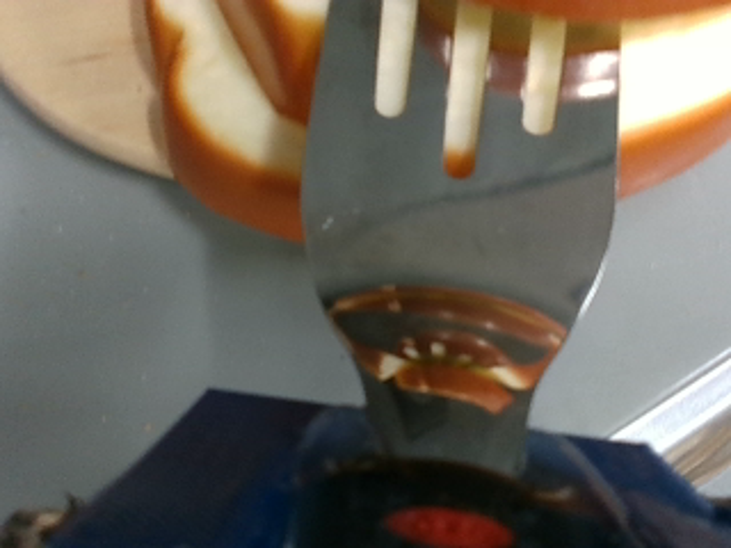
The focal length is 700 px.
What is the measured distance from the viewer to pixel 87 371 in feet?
0.447

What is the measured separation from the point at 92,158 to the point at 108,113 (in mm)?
16

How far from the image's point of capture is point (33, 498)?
128mm

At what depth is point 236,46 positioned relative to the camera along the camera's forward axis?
0.129m

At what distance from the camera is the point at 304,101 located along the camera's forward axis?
12.0 centimetres

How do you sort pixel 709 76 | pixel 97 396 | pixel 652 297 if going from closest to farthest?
1. pixel 709 76
2. pixel 97 396
3. pixel 652 297

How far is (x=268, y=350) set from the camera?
14.2 centimetres

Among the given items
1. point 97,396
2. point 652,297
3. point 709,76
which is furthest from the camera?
point 652,297

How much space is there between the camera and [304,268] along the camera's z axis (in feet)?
0.486

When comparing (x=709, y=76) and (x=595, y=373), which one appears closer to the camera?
(x=709, y=76)

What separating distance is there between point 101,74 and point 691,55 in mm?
109

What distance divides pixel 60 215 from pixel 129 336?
0.099 ft

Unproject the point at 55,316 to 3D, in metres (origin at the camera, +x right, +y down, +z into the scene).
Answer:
(-0.063, 0.009, 0.139)

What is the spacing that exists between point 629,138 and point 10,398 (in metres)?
0.121

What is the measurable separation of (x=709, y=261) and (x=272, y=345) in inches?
4.05

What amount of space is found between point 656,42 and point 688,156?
0.069 ft

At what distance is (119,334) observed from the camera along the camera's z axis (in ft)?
0.456

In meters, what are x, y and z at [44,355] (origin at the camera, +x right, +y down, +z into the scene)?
(-0.064, 0.016, 0.136)

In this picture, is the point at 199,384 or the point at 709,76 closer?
the point at 709,76

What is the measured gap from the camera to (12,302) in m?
0.139

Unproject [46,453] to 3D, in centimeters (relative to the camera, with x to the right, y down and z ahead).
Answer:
(-6.1, 3.4, 13.1)

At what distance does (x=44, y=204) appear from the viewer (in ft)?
0.479

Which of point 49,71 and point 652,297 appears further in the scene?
point 652,297
